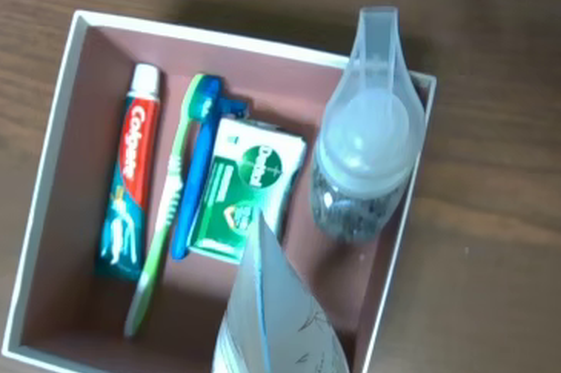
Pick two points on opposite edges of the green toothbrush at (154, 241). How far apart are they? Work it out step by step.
True span ≈ 18.2 cm
Edges: (126, 336), (204, 76)
Apparent span = √((204 − 126)² + (336 − 76)²) = 271 px
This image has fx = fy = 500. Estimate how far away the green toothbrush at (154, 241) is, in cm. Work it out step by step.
Depth = focal length × true span ÷ apparent span = 500 × 18.2 ÷ 271 = 33.6 cm
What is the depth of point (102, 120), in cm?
31.2
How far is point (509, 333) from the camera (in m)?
0.321
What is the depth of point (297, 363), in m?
0.099
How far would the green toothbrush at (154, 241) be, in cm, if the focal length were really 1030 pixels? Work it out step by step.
Depth = focal length × true span ÷ apparent span = 1030 × 18.2 ÷ 271 = 69.2 cm
